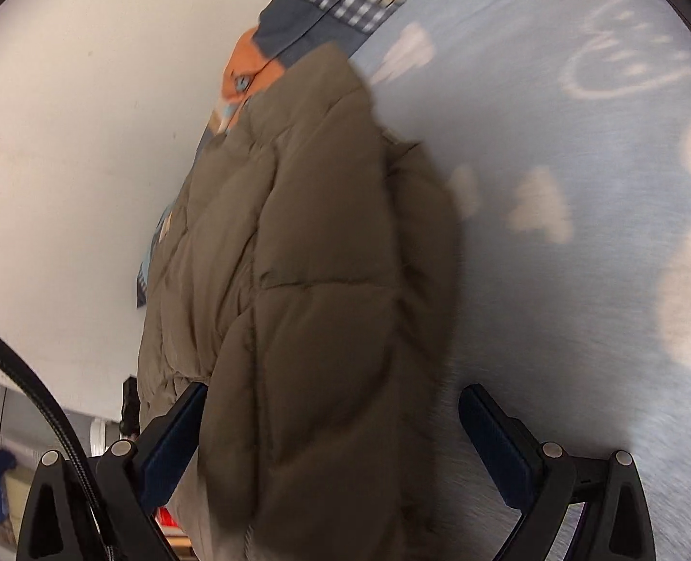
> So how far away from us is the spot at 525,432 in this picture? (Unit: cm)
I'd say 7 centimeters.
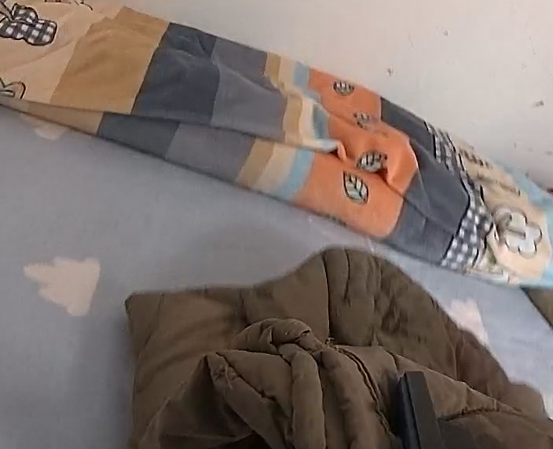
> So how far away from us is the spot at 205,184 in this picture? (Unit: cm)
I'd say 71 centimeters.
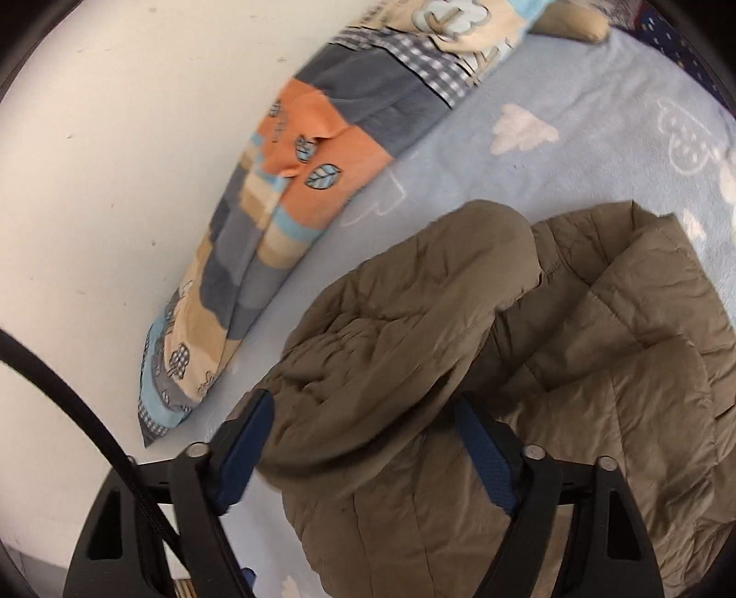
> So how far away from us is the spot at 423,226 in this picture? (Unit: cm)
I'd say 33 centimeters.
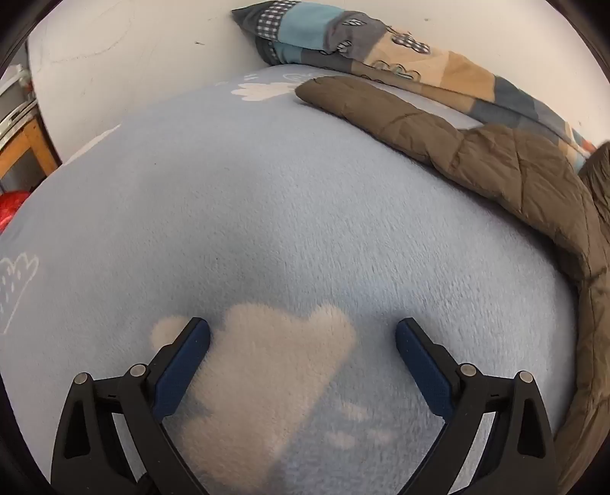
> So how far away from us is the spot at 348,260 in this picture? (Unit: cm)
I'd say 13 centimeters.
